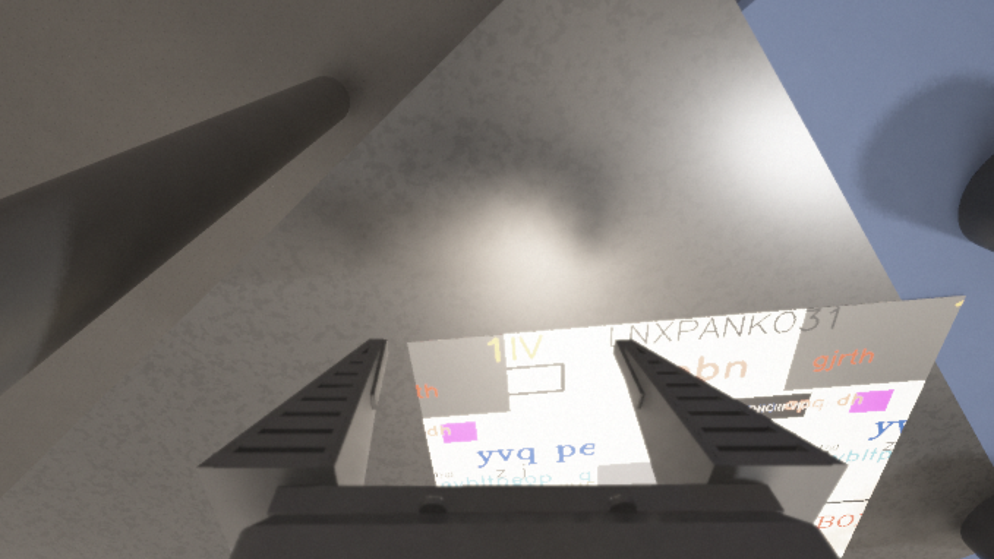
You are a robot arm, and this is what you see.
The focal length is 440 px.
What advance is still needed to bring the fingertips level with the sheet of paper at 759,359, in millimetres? approximately 30 mm
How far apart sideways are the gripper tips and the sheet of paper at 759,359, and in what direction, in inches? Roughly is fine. 4 in to the right
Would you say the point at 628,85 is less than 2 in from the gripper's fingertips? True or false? false
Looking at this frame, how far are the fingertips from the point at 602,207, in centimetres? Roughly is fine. approximately 6 cm
